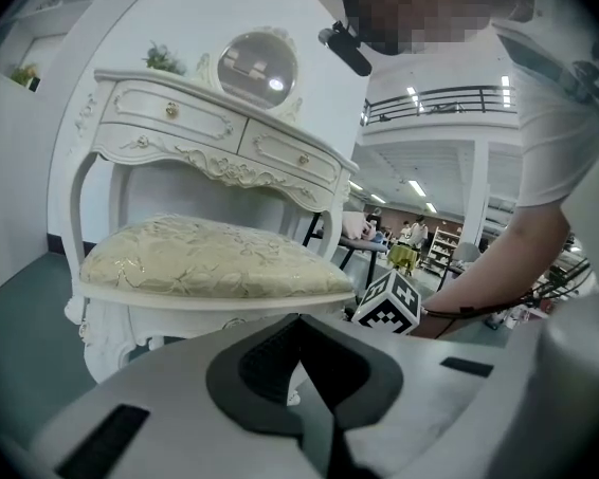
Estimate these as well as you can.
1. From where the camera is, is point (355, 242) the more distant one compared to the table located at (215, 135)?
yes
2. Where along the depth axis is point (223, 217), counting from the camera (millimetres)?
805
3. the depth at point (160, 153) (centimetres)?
29.2
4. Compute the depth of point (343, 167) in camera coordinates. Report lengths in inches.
24.4
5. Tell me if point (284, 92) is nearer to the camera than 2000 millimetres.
yes
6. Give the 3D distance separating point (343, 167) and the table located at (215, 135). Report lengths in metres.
0.488
